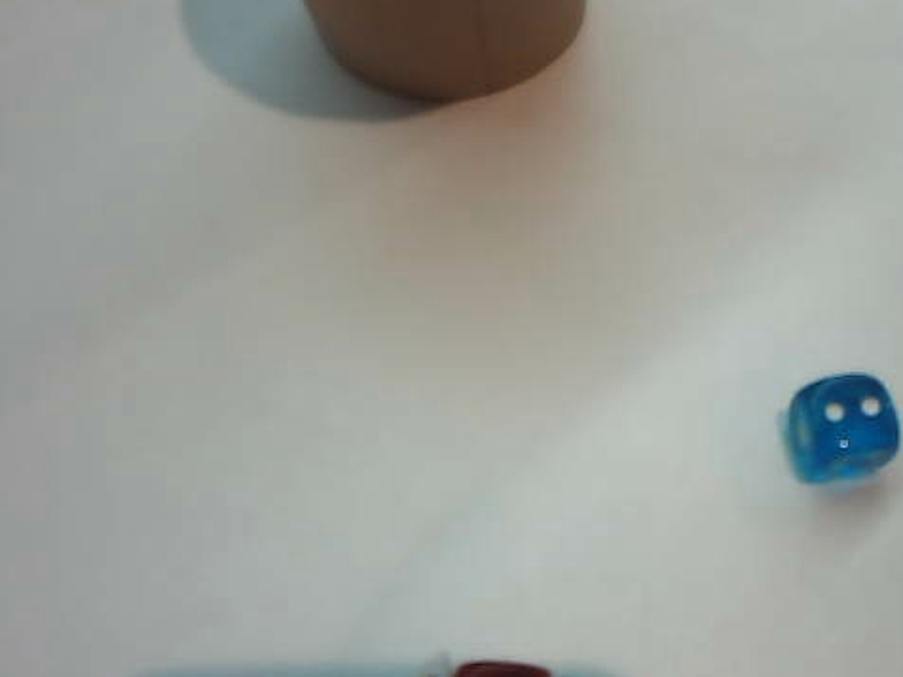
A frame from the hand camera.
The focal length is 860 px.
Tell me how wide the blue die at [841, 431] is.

1.4cm

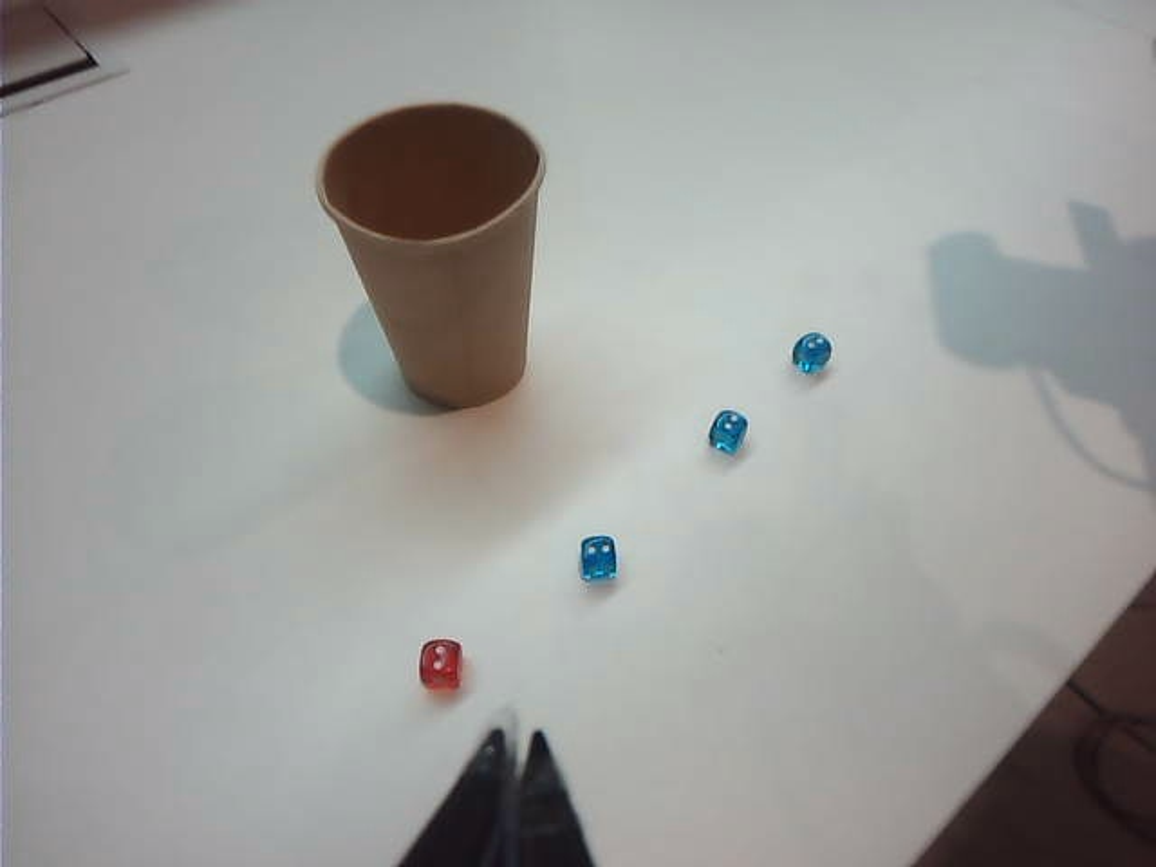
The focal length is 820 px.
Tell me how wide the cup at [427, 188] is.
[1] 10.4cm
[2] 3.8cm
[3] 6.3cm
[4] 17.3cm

3

